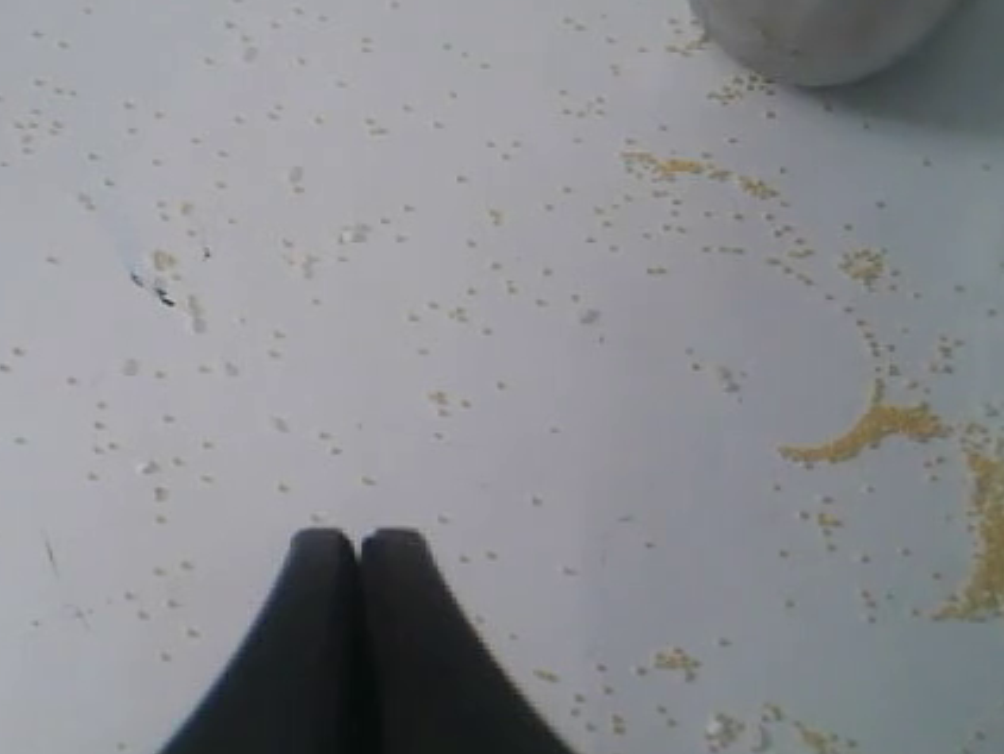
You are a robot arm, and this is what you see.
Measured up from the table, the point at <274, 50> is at 0 cm.
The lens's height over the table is 28 cm.
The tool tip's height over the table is 16 cm.
